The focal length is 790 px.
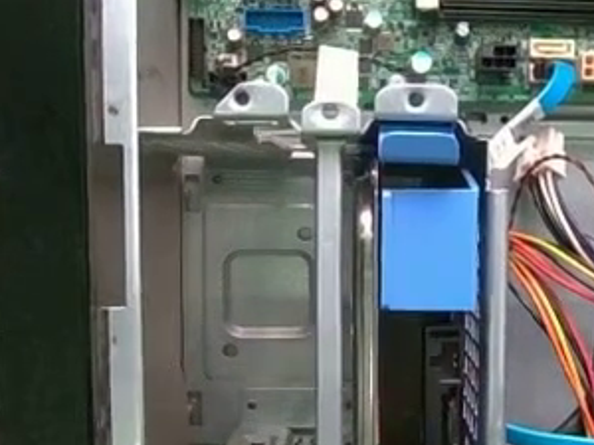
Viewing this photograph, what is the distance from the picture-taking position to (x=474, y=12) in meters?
0.29

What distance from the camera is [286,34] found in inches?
11.90

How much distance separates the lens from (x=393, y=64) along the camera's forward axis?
30.2 centimetres

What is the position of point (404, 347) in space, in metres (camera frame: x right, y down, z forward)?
(0.024, 0.028, 0.171)

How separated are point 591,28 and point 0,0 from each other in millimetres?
222

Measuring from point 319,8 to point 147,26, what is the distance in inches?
2.69

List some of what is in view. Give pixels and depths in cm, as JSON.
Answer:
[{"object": "disk", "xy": [426, 331], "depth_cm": 17.1}]

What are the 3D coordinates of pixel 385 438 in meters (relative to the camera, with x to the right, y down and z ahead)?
(0.020, 0.048, 0.173)

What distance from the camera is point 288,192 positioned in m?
0.32

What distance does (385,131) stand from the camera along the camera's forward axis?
0.16 metres

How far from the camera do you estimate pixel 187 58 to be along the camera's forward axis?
1.008 ft

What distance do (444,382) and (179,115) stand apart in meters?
0.17

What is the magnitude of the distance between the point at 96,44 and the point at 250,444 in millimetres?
193

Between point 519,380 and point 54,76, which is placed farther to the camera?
point 519,380

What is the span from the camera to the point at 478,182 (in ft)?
0.57

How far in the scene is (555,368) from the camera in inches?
12.33

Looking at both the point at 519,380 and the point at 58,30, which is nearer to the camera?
the point at 58,30

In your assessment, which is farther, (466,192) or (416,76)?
(416,76)
